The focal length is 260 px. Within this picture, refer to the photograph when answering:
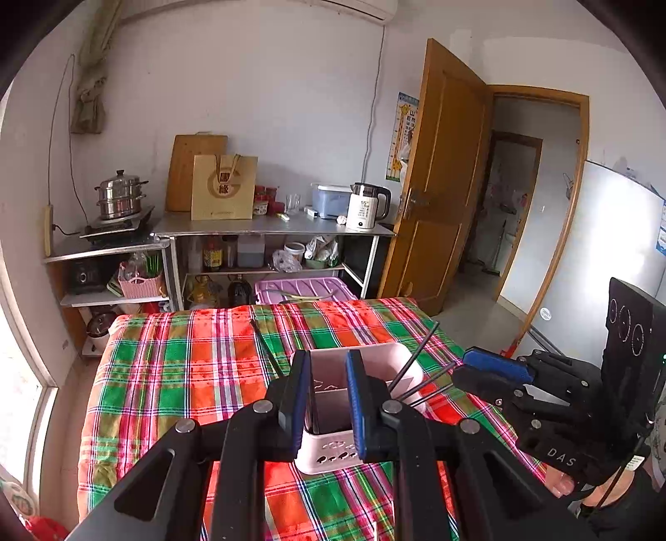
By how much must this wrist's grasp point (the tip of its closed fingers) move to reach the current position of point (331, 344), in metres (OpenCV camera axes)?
(0.003, 0.074, 0.382)

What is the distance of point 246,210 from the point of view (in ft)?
3.839

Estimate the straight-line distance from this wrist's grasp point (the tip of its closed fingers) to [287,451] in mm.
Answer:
66

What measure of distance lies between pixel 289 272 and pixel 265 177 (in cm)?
58.4

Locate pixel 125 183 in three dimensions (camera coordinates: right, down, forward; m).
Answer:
(-0.937, -0.494, 0.809)

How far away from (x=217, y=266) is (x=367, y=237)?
0.872 m

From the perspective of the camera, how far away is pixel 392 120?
143.5 centimetres

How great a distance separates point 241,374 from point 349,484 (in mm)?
247

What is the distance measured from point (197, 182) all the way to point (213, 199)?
11.9 cm

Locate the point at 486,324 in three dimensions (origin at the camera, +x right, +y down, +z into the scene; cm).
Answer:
(148.6, 31.4, 208.9)

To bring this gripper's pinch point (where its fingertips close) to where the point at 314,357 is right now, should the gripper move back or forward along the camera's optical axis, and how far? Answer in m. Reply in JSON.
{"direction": "forward", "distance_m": 0.160}

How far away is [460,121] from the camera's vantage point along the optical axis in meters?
1.171

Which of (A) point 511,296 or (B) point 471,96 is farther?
(A) point 511,296

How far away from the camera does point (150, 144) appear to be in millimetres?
974

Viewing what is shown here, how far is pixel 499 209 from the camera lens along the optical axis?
3081 mm

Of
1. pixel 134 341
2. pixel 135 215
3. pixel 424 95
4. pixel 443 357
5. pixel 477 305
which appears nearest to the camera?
pixel 134 341

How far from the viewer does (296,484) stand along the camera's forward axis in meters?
0.250

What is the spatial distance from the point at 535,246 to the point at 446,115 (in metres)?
1.881

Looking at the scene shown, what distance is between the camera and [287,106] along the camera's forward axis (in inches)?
46.55

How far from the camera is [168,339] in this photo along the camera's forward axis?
1.393 feet

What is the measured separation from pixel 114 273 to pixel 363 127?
1675mm

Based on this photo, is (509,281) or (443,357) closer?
(443,357)

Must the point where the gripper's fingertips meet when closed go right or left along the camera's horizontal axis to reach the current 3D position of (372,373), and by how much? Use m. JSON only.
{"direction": "right", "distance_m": 0.057}

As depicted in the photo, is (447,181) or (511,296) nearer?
(447,181)

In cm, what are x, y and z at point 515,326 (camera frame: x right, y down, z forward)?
(192.2, 36.4, 212.9)

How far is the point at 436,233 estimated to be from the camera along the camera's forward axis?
1537 mm

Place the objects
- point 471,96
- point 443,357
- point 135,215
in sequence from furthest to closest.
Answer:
1. point 471,96
2. point 135,215
3. point 443,357
